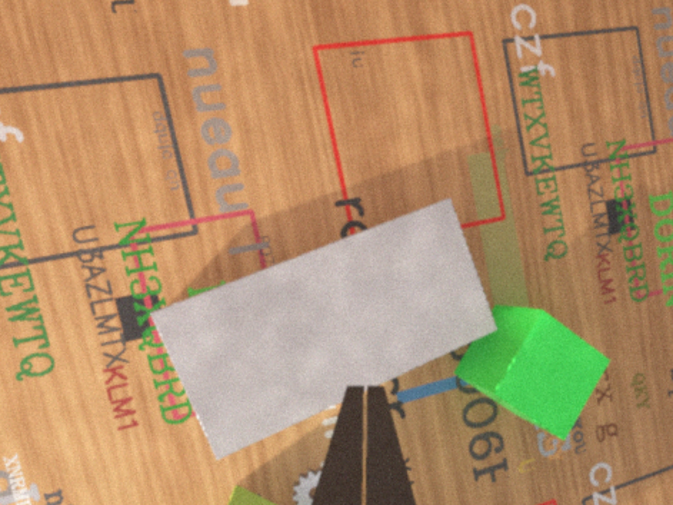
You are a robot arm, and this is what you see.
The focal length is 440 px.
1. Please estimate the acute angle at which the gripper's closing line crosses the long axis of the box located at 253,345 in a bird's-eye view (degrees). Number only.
23
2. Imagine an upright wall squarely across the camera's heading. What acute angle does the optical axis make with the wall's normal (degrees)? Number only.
81
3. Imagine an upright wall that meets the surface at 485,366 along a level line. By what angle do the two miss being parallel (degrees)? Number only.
0
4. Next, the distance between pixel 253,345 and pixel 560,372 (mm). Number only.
184
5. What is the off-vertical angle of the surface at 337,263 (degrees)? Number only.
90
